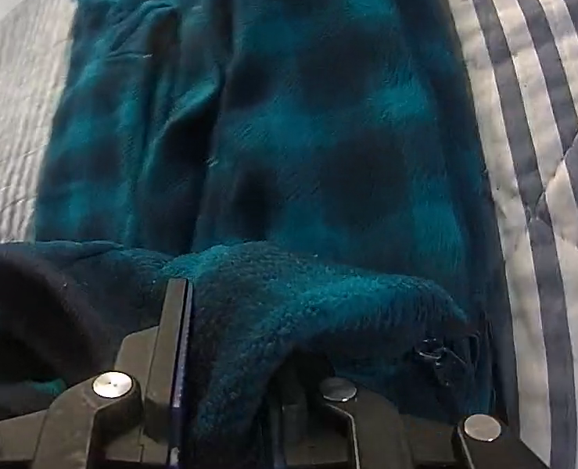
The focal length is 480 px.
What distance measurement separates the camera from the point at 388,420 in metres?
0.08

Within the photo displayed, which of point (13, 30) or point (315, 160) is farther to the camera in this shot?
point (13, 30)

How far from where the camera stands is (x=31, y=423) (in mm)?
72

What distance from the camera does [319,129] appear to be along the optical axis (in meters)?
0.20

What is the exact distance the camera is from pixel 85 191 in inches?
10.83

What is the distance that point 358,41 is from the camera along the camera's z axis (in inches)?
7.85

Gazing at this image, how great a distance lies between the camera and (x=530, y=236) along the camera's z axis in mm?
174

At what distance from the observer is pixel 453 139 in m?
0.19

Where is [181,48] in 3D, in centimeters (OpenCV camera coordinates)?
(-6.6, -11.5, 27.7)

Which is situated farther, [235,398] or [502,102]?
[502,102]

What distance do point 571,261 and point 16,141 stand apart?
0.46m

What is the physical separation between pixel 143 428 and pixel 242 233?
13.6 centimetres

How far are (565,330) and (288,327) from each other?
12.6 centimetres

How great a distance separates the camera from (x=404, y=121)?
7.30 inches

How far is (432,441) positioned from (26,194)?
1.267 ft

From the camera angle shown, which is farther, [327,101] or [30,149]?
[30,149]

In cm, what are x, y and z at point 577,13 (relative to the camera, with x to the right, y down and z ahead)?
(13.7, -9.2, 17.3)

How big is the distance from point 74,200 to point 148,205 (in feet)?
0.22

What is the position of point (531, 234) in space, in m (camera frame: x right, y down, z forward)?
(0.097, 0.003, 0.174)

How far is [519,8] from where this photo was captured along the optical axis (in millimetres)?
190

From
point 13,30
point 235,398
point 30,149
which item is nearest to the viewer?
point 235,398

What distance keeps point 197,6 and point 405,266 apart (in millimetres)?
212

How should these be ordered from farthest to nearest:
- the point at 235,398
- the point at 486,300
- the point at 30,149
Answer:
the point at 30,149 > the point at 486,300 > the point at 235,398
